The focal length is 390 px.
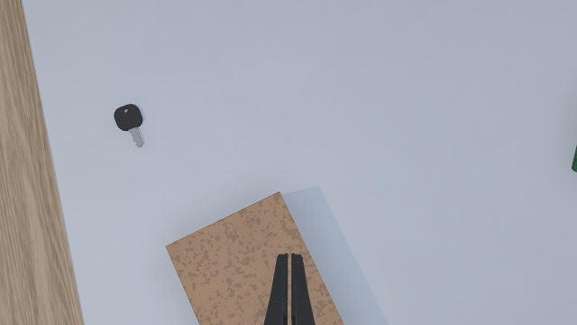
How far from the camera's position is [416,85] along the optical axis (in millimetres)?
421

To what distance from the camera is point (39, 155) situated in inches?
39.41

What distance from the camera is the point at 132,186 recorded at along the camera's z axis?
1.225 feet

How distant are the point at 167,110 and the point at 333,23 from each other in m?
0.201

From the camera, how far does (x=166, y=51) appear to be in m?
0.401

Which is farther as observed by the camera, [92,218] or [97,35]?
[97,35]

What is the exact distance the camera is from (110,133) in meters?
0.381

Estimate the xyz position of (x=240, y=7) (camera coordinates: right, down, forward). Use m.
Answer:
(-0.052, -0.167, 0.418)

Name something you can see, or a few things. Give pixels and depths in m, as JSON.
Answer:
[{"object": "box", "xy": [244, 266], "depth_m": 0.331}, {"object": "key", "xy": [130, 121], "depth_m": 0.381}]

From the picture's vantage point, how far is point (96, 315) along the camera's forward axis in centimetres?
35.0

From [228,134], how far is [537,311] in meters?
0.357

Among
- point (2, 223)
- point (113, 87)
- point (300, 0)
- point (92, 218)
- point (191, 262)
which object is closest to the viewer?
point (191, 262)

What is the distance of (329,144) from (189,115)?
0.145 m

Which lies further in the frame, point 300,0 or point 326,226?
point 300,0

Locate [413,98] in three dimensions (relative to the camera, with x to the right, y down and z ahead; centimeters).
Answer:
(13.5, -6.9, 41.8)

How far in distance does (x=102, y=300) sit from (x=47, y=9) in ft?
0.970

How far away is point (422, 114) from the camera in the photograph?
0.416 meters

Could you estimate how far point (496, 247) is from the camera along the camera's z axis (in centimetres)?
39.7
